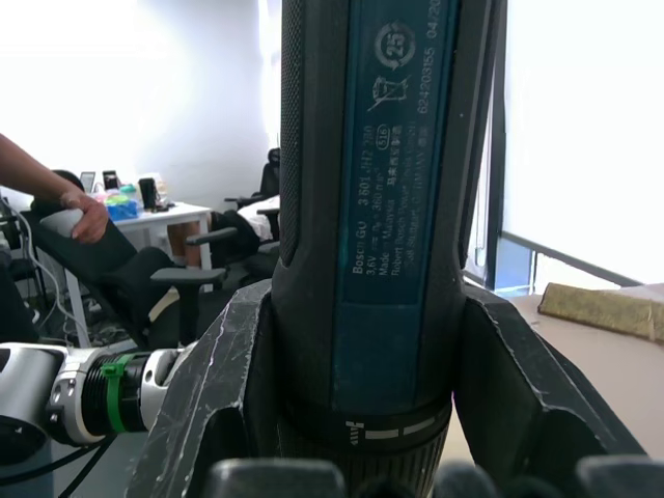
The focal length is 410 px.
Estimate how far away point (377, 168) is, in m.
0.061
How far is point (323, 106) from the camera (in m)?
0.060
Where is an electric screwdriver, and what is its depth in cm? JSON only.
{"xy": [379, 72], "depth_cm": 5.8}
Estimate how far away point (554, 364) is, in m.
0.062
